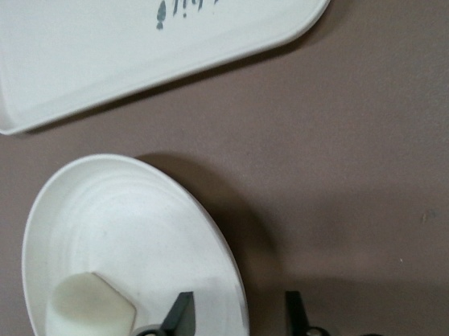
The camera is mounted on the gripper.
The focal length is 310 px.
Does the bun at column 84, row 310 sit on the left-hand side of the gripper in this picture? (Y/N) Y.
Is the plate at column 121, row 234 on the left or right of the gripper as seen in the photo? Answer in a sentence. To line up with the plate at column 121, row 234, the gripper must shift left.
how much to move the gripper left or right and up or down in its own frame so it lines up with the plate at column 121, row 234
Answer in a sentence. The sideways and vertical offset from the gripper's axis to the plate at column 121, row 234 is 9.0 centimeters left and 2.3 centimeters up.
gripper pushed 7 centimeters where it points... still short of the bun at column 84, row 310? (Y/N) N.
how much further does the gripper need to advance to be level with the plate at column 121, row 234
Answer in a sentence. The forward distance from the fingertips along the gripper's pointing direction to the plate at column 121, row 234 is 6.7 centimeters.
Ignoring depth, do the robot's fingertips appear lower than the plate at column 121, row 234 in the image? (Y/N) Y.
